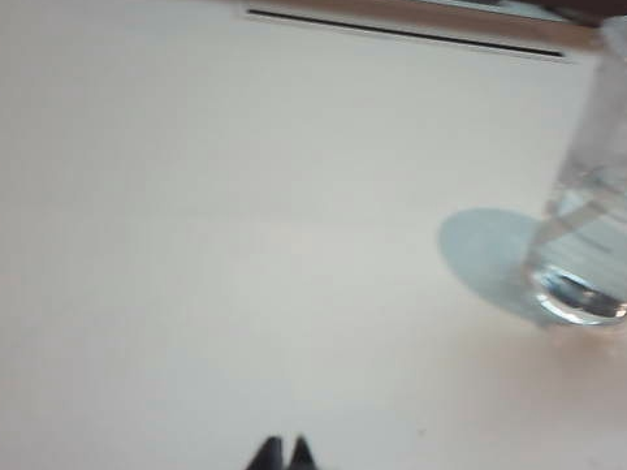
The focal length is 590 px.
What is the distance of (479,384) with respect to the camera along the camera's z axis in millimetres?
276

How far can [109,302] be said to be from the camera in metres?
0.278

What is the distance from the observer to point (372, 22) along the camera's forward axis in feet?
2.143

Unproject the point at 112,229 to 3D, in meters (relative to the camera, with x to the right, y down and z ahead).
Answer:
(-0.105, -0.003, 0.317)

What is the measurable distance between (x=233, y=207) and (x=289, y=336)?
0.101 metres

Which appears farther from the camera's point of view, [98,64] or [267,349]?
[98,64]

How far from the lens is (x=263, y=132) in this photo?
1.388 ft

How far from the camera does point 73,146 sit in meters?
0.368

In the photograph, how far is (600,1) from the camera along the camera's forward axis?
0.788 metres

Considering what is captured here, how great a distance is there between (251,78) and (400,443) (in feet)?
1.100

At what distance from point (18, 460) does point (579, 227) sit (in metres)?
0.242

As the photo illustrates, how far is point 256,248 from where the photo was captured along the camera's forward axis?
325mm

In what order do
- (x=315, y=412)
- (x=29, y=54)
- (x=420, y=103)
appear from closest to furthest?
(x=315, y=412) < (x=29, y=54) < (x=420, y=103)

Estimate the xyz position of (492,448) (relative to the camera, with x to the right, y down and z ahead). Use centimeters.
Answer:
(7.6, 9.1, 25.0)

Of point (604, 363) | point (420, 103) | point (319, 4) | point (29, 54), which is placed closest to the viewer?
point (604, 363)

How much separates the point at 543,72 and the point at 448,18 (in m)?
0.150

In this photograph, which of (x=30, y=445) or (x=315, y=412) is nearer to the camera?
(x=30, y=445)

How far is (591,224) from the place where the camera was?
255 mm

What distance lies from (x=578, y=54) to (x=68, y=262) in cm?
64.4

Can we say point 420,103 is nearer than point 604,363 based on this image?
No

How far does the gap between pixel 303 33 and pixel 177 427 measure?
45.1 centimetres

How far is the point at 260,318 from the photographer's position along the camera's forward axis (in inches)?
11.24

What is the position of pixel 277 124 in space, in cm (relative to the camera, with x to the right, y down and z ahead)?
(-2.6, -8.2, 43.6)
